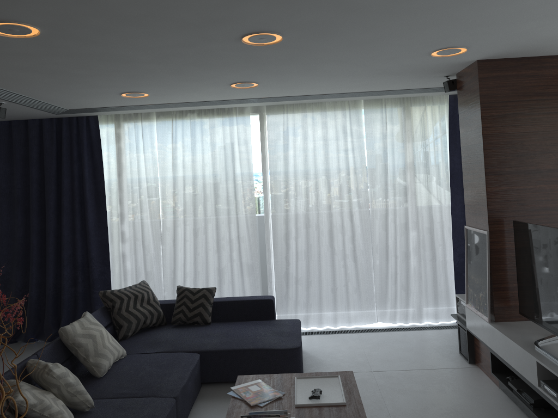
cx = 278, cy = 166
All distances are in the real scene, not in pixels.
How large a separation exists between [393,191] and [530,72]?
208cm

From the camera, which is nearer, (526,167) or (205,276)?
(526,167)

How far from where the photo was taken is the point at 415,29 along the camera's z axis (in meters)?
2.90

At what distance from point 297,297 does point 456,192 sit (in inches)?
84.2

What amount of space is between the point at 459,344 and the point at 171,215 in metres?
3.33

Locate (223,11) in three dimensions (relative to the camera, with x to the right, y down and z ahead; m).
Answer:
(-0.28, -0.78, 2.43)

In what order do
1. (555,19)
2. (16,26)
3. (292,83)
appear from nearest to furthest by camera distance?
(16,26), (555,19), (292,83)

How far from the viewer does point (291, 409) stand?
2.83m

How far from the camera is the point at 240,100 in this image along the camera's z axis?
5.05 metres

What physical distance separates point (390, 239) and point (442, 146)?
47.7 inches

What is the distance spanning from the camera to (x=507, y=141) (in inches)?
148

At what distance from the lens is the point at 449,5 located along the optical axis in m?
2.52

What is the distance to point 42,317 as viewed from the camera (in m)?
5.56

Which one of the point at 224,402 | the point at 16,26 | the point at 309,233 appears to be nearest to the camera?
the point at 16,26

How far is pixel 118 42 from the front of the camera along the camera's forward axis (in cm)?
284

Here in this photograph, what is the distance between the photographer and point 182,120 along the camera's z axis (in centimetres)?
559

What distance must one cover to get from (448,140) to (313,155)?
154 cm

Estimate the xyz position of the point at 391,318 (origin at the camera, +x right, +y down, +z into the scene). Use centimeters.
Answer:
(126, 172, 541)

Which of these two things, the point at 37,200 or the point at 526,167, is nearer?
the point at 526,167

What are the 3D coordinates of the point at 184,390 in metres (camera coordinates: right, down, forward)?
(-0.66, 1.58, 3.38)

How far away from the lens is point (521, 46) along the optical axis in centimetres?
344

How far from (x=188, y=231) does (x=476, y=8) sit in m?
4.01

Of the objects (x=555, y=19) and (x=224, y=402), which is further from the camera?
(x=224, y=402)
